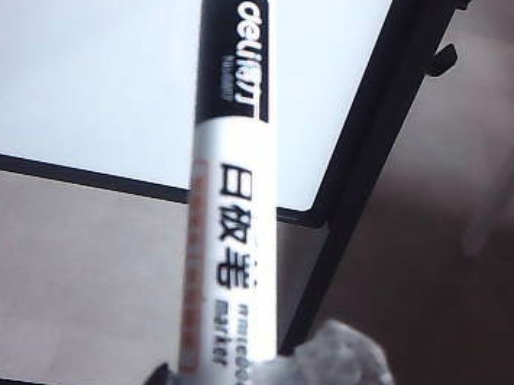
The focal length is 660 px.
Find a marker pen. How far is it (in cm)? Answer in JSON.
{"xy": [230, 261], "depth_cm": 10.0}
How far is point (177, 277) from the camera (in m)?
1.352
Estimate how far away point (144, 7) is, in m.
0.443
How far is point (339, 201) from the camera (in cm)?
53.5
